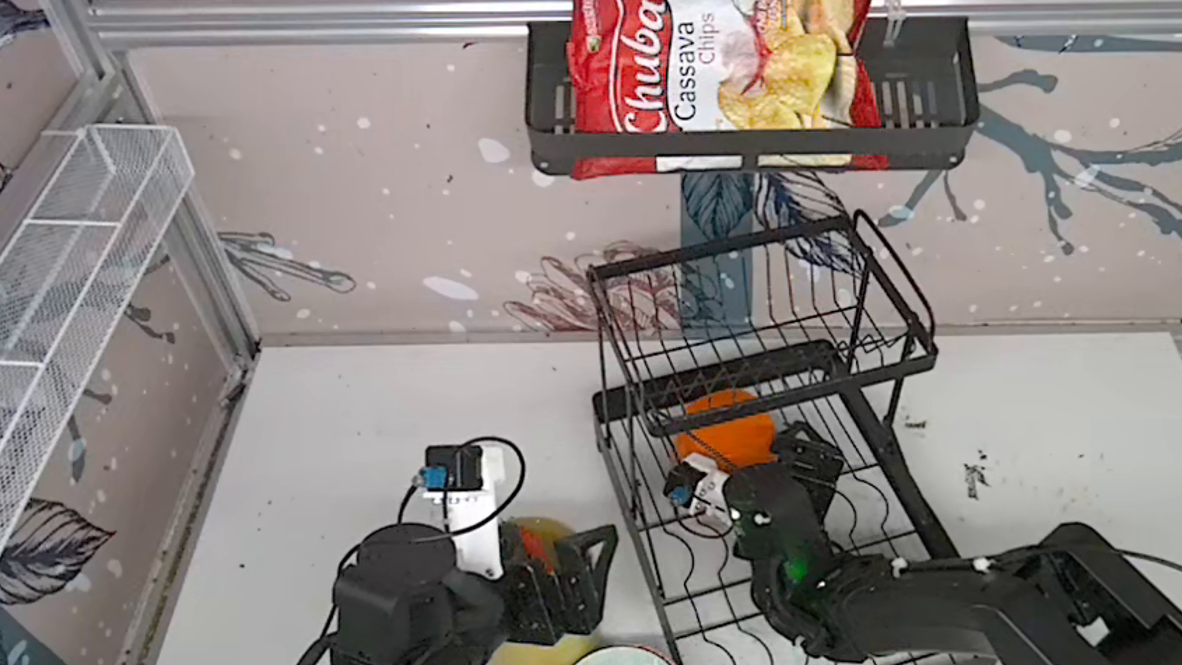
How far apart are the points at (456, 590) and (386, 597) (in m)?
0.043
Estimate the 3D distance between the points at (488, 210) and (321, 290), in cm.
25.0
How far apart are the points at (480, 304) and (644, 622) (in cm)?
47.8
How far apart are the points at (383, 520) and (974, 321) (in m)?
0.750
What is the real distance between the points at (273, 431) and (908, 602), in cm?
77.7
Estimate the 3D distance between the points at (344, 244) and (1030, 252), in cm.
80.2
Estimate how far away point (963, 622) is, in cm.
59.0
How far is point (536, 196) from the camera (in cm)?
113.1
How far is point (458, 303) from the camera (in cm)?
124.3
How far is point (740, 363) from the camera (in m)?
1.162
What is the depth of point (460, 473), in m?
0.668
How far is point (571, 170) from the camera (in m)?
0.924
